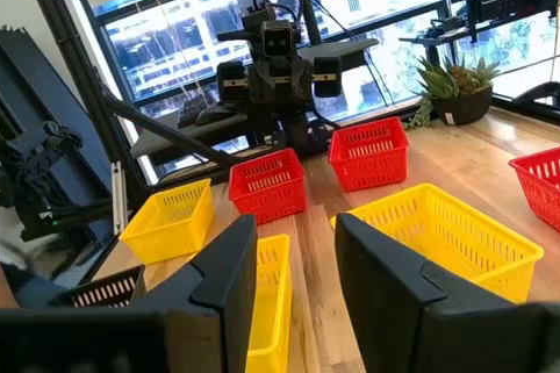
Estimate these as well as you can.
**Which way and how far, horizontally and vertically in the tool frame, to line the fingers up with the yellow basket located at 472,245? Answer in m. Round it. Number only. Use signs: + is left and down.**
-0.17, 0.13

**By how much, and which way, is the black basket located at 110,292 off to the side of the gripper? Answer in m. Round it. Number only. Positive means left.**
0.18

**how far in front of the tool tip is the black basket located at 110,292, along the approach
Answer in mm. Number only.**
251

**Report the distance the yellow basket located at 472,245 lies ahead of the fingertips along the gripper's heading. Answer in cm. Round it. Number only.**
19

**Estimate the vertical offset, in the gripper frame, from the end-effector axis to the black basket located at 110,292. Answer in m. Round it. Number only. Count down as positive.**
0.23

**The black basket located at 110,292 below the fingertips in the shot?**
yes

